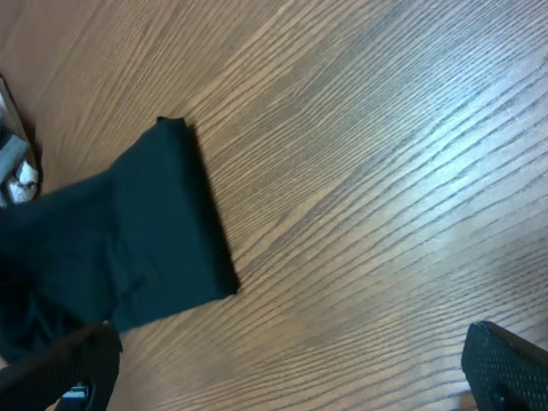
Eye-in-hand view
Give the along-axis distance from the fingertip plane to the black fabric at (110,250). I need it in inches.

Estimated 12.8 in.

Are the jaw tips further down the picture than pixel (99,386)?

No.

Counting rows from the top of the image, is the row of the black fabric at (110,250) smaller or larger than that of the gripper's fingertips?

The row number is smaller for the black fabric at (110,250).

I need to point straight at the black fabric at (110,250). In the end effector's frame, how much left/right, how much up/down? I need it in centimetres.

It's 23.1 cm left and 17.6 cm down.

